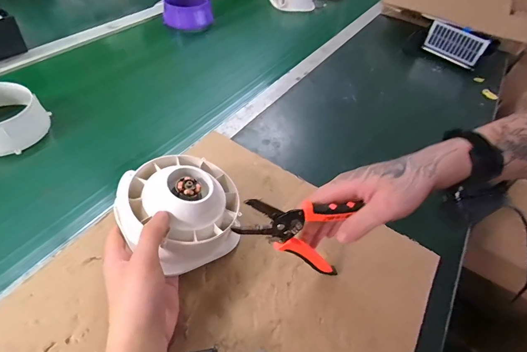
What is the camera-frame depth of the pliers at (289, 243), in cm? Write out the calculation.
Opposite edges: (244, 203), (363, 203)
Actual size parallel to the image plane: about 13.1 cm
Size in the image = 363 - 244 = 119 px
Focal length: about 320 px
Depth = focal length * actual size / size in the image = 320 * 13.1 / 119 = 35.2 cm
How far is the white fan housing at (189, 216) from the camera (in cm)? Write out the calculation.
Opposite edges: (113, 214), (240, 214)
Actual size parallel to the image plane: about 15.4 cm
Size in the image = 240 - 113 = 127 px
Depth = focal length * actual size / size in the image = 320 * 15.4 / 127 = 38.8 cm
